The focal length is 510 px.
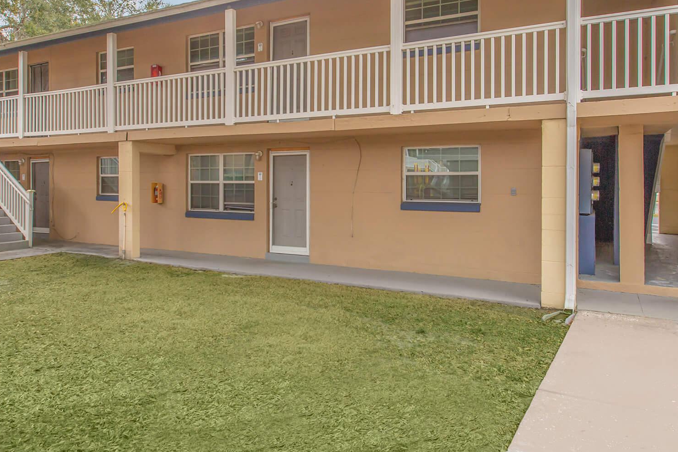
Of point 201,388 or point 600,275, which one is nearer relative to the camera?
point 201,388

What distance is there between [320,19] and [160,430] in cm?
787

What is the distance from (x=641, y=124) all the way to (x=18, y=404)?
7.75 m

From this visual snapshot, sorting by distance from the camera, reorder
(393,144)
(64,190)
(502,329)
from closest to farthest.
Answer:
1. (502,329)
2. (393,144)
3. (64,190)

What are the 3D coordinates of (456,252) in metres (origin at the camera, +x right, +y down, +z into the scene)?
(1.90, 0.41, 8.48)

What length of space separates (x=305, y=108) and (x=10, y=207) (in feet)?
27.5

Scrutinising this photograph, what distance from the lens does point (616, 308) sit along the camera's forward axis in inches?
259

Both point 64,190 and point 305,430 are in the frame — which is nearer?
point 305,430

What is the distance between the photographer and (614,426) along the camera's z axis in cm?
356

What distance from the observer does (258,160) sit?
10.2 metres

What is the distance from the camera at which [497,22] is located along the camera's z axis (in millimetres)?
7778

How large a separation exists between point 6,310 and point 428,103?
6067 mm

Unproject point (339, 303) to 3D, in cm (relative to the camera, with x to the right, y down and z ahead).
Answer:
(-1, 99, 683)

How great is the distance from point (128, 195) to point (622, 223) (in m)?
8.77

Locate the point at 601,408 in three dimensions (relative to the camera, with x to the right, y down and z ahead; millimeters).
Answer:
(1862, 1285, 3832)

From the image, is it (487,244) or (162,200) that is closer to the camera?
(487,244)

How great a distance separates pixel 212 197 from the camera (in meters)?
11.0

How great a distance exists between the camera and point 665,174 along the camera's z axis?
576 inches

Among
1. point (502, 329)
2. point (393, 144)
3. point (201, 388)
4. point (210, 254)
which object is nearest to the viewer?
point (201, 388)

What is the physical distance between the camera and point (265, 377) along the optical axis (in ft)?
14.0

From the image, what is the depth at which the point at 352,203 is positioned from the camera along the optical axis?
933cm

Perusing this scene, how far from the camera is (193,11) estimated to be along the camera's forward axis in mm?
8902

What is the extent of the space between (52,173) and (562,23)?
12.6 meters
